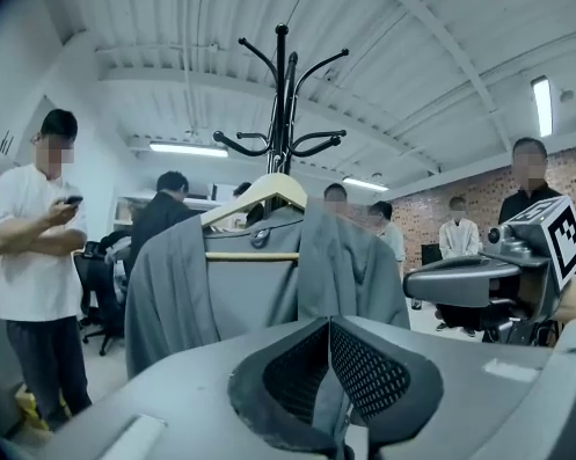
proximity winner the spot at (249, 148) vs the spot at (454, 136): the spot at (454, 136)
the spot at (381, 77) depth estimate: 1.21 metres
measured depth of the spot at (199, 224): 0.28 metres
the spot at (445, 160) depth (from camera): 2.20 metres
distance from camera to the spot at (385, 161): 2.75 metres
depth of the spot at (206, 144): 2.82 metres
